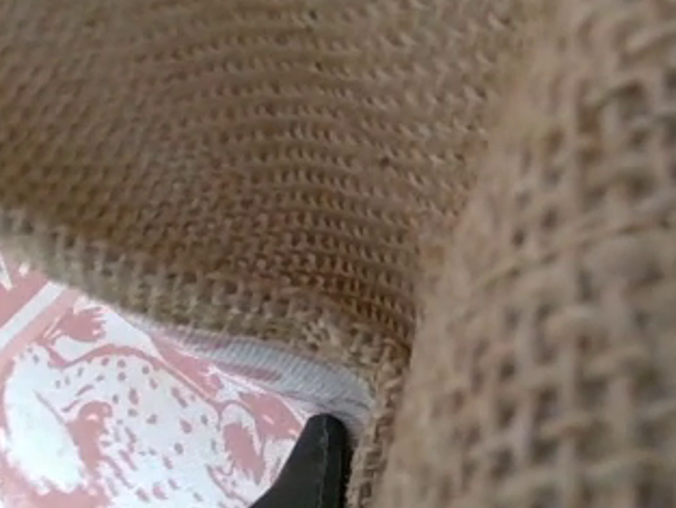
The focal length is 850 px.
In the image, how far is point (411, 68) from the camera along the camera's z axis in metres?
0.12

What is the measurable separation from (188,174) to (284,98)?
0.02m

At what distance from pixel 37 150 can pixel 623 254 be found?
99 mm

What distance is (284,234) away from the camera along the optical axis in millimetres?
127

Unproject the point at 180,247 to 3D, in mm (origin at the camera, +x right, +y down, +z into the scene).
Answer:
(-24, -1, 129)

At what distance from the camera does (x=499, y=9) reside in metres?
0.11

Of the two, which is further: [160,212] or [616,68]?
[160,212]

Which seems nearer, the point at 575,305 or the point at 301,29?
the point at 575,305

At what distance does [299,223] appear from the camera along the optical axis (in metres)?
0.13

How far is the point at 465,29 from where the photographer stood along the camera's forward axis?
0.362 feet

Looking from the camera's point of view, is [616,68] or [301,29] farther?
[301,29]

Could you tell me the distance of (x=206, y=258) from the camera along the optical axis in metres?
0.13

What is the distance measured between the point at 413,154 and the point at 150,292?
4.4cm

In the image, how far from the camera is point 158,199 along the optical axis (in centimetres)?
13.0

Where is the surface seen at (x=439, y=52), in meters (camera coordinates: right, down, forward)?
(0.014, -0.026, 0.113)

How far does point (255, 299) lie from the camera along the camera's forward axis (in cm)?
12.6

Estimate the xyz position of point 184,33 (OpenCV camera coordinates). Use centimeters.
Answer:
(-2.3, -3.3, 13.0)

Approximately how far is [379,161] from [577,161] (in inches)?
2.30

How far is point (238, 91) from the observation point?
12.9 cm

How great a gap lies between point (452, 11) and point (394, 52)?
0.033 feet
